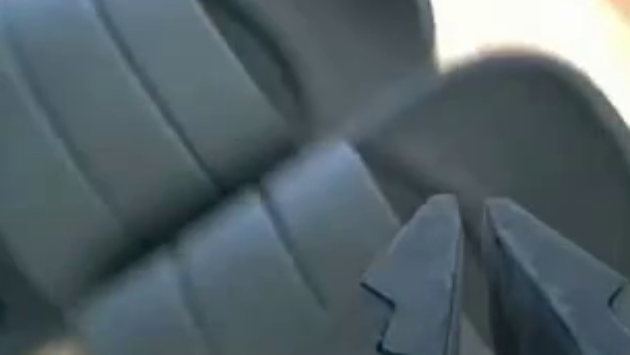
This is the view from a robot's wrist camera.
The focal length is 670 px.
**Depth-wise, which is further back, pixel (602,302) or pixel (73,124)?**
Pixel (73,124)

**How far does pixel (215,126) lie from the point of view of this shot (millimetres)? No need to be exact.**
159 millimetres

**Along the viewing direction, how far away is pixel (457,244) (millimetres)? No need to be exact.**
87 millimetres

**How far off is pixel (75,201) from whoever took this picture (millimetres)? No need to be exact.**
157 millimetres

